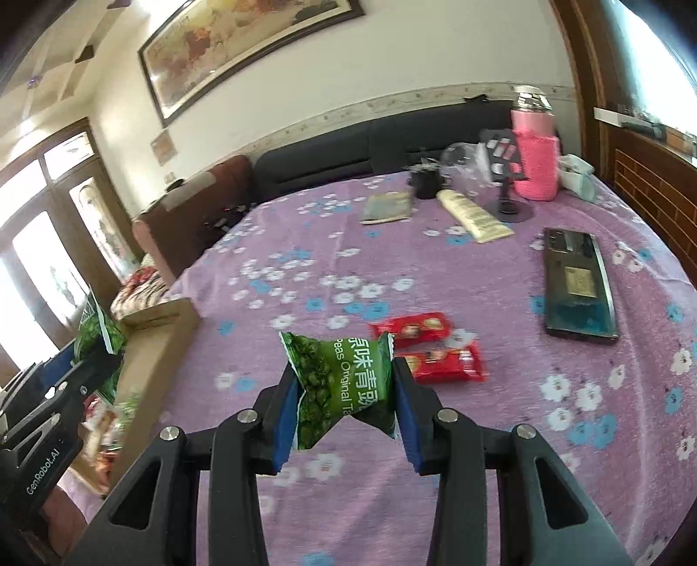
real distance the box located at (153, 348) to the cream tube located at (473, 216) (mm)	502
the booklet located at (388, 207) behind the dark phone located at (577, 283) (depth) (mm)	253
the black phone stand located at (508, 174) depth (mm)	297
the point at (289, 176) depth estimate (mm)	1514
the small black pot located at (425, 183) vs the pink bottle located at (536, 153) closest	pink bottle
